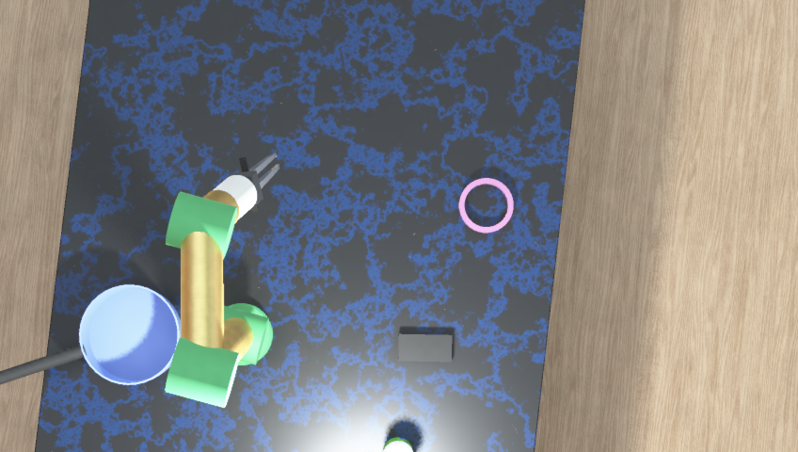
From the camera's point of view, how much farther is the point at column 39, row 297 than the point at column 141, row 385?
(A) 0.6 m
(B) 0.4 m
A

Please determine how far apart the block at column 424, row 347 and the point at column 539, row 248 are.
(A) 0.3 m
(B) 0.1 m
A

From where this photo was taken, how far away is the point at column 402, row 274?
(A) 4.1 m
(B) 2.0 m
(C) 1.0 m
A

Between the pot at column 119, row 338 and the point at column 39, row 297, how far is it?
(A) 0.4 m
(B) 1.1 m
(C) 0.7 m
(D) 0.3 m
C

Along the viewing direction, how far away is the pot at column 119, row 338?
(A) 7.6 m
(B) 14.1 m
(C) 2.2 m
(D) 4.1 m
D

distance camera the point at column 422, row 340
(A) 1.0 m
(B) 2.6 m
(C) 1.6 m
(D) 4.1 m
D

